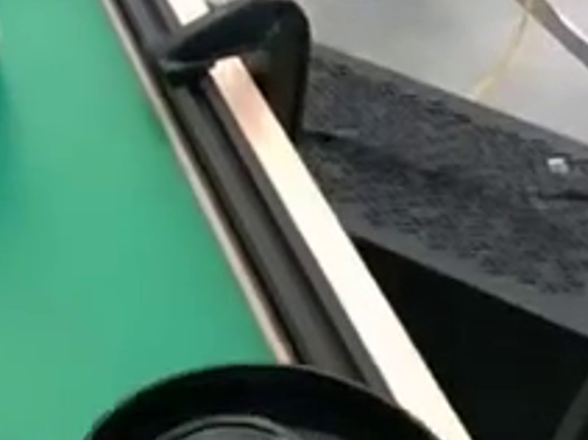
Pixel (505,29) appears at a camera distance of 225.0 cm.
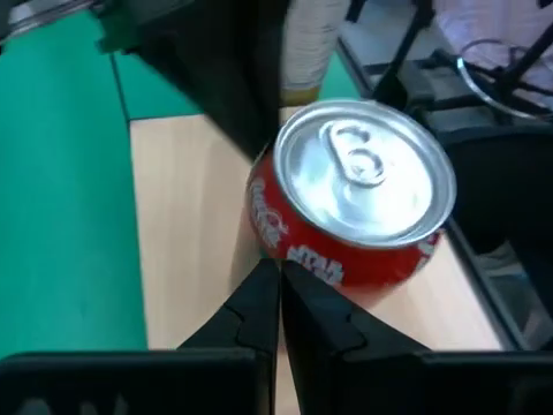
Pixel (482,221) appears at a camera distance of 75.2 cm.
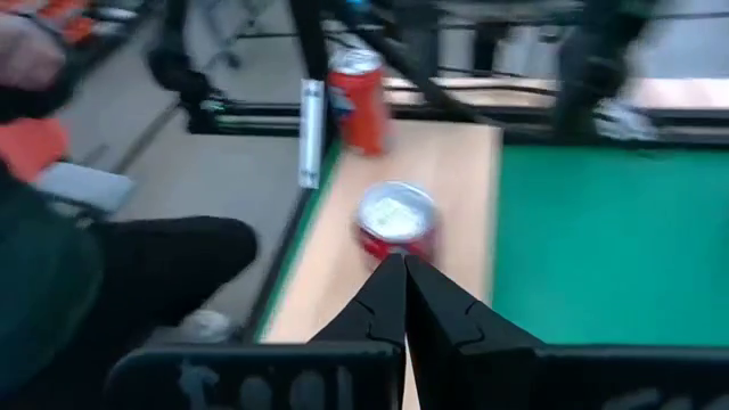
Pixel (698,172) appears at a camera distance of 45.9 cm.
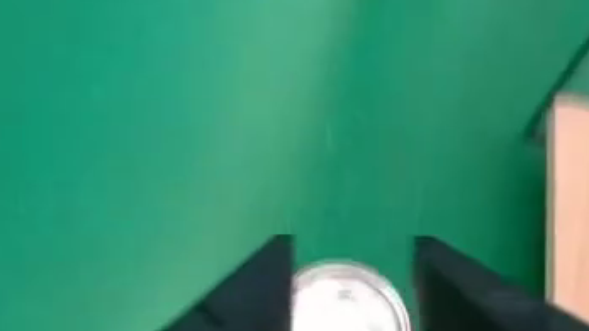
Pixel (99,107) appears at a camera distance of 40.3 cm.
